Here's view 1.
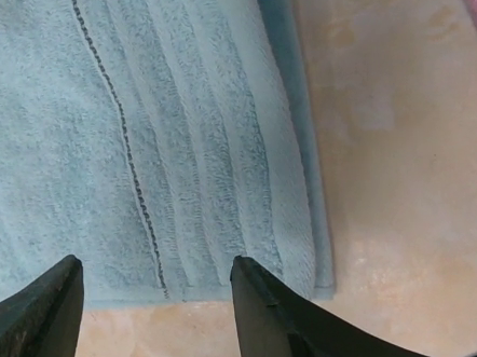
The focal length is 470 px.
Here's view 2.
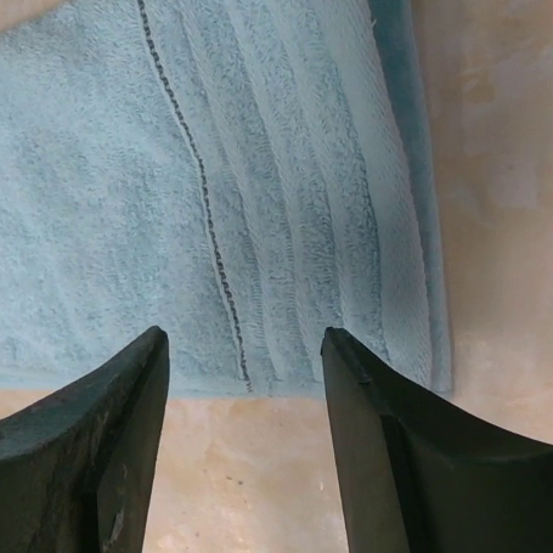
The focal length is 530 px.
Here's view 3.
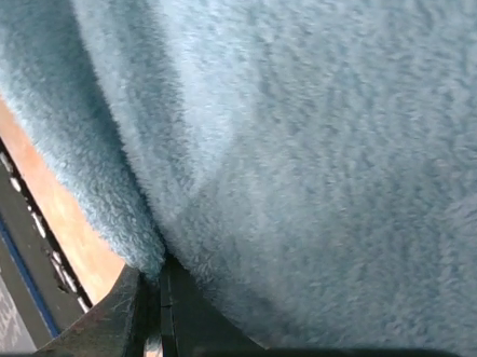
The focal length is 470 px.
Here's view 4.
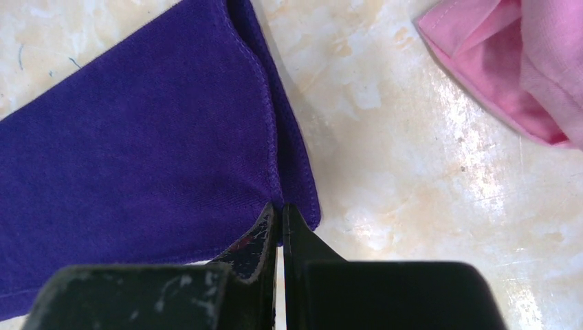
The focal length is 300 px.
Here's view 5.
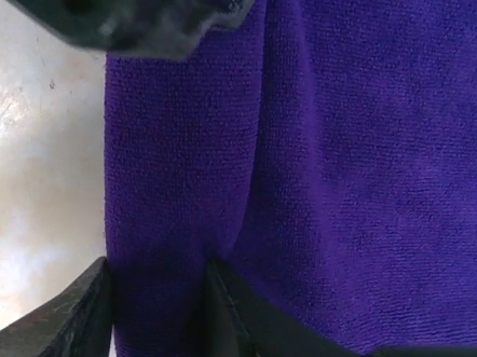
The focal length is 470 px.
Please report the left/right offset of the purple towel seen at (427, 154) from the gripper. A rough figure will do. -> 85 mm right
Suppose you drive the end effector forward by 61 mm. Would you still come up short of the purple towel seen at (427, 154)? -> No
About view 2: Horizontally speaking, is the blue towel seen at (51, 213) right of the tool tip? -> No
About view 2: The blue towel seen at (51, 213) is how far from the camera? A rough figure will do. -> Roughly 217 mm
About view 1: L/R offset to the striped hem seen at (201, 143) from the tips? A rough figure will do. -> 15 mm right
